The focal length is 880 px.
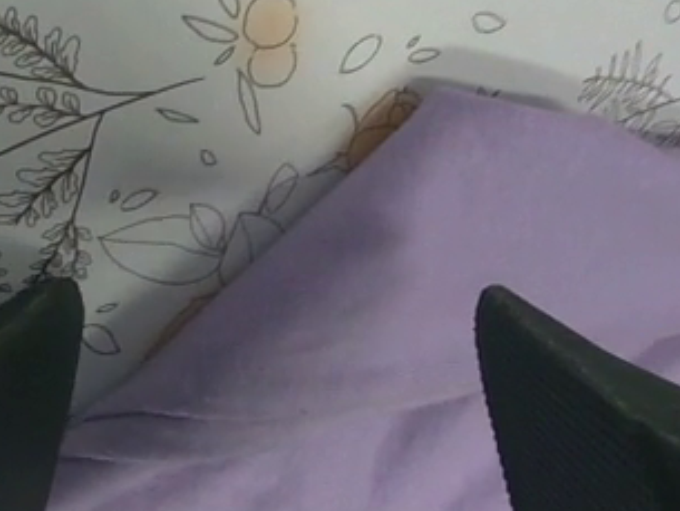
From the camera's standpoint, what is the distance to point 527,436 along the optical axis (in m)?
0.121

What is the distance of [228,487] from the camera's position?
0.179m

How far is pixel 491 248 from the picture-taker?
0.188m

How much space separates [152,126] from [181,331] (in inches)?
1.66

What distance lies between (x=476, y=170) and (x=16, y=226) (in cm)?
8.8

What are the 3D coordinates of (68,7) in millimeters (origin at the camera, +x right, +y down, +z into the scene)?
(-40, -37, 125)

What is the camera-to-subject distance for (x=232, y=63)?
14.6 cm

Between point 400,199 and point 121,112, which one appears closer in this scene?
point 121,112

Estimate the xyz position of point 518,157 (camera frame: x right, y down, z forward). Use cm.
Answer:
(3.6, -2.0, 18.0)

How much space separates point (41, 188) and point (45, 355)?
0.027m

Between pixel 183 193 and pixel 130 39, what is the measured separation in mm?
31

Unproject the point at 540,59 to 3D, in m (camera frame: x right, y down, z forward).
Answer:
(0.043, -0.042, 0.189)

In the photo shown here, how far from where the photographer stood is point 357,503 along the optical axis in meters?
0.208

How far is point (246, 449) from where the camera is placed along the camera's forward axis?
176 millimetres

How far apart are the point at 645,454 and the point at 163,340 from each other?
0.105m

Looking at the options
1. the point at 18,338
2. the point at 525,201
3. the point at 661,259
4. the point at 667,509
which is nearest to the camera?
the point at 667,509

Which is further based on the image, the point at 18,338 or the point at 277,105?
the point at 277,105

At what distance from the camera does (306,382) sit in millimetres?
173

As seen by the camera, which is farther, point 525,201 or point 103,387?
point 525,201

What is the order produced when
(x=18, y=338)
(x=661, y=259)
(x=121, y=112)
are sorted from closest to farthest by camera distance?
1. (x=18, y=338)
2. (x=121, y=112)
3. (x=661, y=259)

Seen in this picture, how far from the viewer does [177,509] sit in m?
0.174

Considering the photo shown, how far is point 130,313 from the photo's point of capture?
0.160 meters

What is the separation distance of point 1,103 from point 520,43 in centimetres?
10.7
